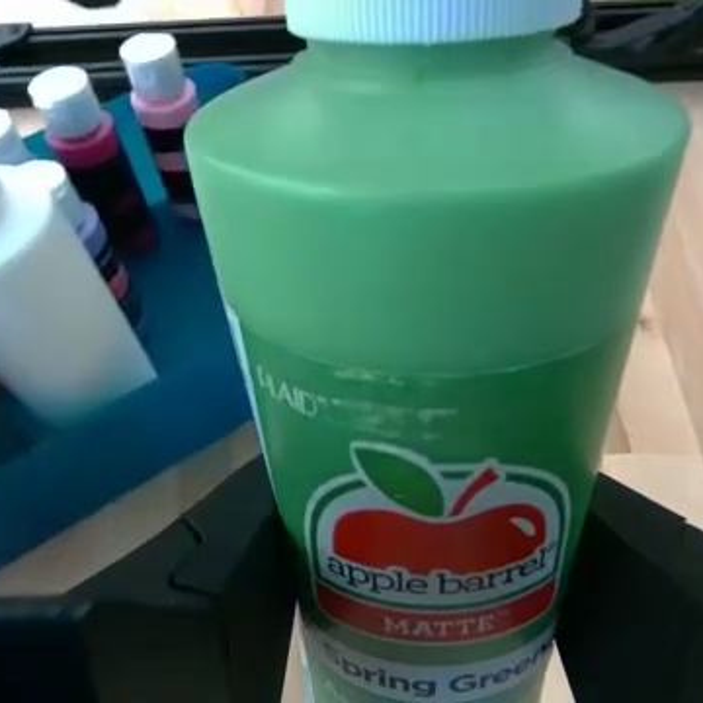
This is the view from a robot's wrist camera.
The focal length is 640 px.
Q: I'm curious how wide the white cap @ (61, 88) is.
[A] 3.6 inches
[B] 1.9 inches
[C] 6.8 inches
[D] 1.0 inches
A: [D] 1.0 inches
